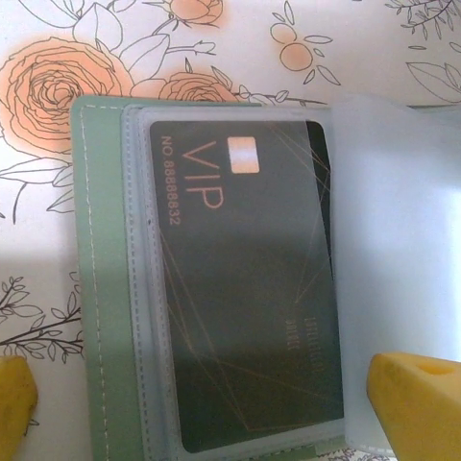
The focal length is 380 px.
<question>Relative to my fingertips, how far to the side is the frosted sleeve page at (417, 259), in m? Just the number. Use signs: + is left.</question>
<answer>-0.058</answer>
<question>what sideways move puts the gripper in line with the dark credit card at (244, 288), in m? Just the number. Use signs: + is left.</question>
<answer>-0.009</answer>
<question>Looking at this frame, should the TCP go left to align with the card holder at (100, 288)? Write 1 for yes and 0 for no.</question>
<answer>1</answer>
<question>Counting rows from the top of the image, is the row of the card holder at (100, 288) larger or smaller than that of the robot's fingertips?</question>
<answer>smaller</answer>
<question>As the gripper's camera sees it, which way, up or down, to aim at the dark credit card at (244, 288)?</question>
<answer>up</answer>
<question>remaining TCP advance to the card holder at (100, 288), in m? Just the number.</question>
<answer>0.010</answer>
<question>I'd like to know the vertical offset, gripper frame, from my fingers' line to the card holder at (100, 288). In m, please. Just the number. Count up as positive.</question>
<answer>+0.017</answer>
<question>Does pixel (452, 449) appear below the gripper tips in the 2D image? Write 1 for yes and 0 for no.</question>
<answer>1</answer>
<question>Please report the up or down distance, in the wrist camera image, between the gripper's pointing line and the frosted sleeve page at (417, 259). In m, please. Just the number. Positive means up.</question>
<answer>+0.019</answer>
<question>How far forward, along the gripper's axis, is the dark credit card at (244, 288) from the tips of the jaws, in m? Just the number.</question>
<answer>0.014</answer>
